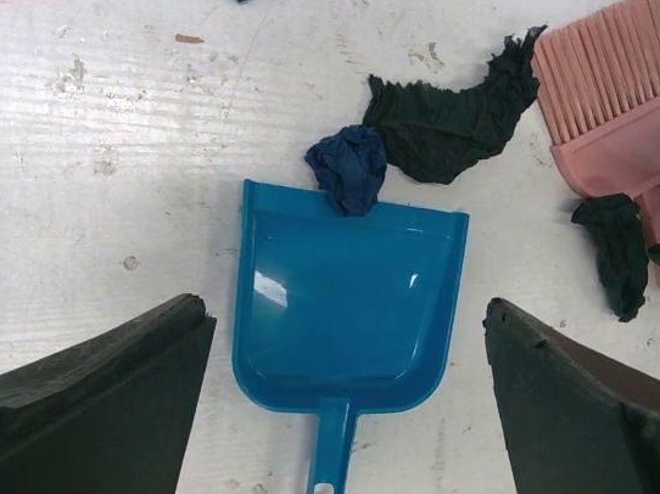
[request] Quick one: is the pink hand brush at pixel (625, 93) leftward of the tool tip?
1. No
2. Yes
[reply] 1
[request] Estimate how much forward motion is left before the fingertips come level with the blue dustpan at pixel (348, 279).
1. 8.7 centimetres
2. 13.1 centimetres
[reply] 1
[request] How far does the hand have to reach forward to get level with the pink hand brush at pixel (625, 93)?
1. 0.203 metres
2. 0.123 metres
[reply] 1
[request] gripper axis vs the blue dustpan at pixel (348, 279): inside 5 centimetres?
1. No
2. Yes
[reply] 1
